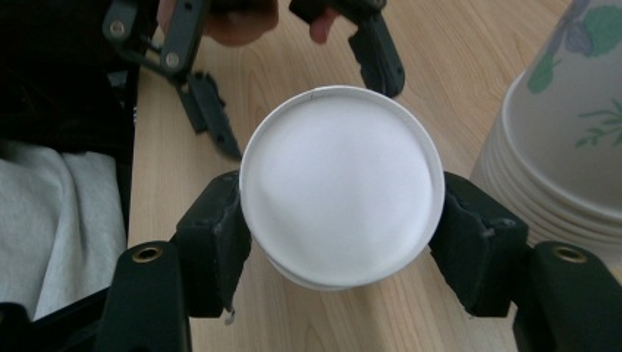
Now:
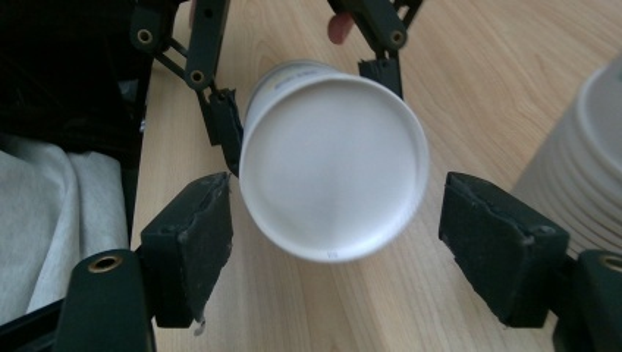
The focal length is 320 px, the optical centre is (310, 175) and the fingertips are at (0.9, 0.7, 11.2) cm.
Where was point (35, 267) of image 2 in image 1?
[44, 265]
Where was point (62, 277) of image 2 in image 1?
[66, 274]
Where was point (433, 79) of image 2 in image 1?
[409, 64]
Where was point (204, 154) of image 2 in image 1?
[190, 148]
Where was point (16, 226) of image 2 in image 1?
[21, 232]
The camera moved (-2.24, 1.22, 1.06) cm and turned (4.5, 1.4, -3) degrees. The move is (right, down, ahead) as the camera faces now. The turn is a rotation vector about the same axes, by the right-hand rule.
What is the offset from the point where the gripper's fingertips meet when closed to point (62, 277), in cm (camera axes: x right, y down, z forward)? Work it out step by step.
Match in image 1: (66, 274)
Lens distortion: small
Without the rotation = (66, 274) rotated by (-4.5, -1.4, 3) degrees = (41, 291)
Shift in x = 41 - 62 = -21 px
Pixels from centre = 41 - 310 = -269 px
Depth = (focal length * move right - pixels from centre * move ahead) / shift = (320 * (-2.24) - (-269) * 1.06) / (-21) = (-716.8 - (-285.14)) / (-21) = -431.66 / (-21) = 20.6 cm
Right of the camera ~ -16.2 cm
Down from the camera ~ 6.7 cm
From the fingertips = (right, down, depth) - fingertips = (-16.2, 6.7, 20.6) - (0.9, 0.7, 11.2) = (-17.1, 6.0, 9.4) cm
Between the fingers? no
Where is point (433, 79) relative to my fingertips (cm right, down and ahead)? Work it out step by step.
Match in image 1: (409, 64)
Lens distortion: small
Without the rotation = (409, 64) rotated by (-4.5, -1.4, 3) degrees = (403, 97)
Shift in x = 403 - 433 = -30 px
Pixels from centre = 403 - 310 = 93 px
Depth = (focal length * move right - pixels from centre * move ahead) / shift = (320 * (-2.24) - 93 * 1.06) / (-30) = (-716.8 - 98.58) / (-30) = -815.38 / (-30) = 27.2 cm
Right of the camera = (x - centre x) * depth / focal length = (433 - 310) * 27.2 / 320 = 10.5 cm
Down from the camera = (y - centre y) * depth / focal length = (79 - 175) * 27.2 / 320 = -8.2 cm
From the fingertips = (right, down, depth) - fingertips = (10.5, -8.2, 27.2) - (0.9, 0.7, 11.2) = (9.6, -8.9, 16.0) cm
Between the fingers? no
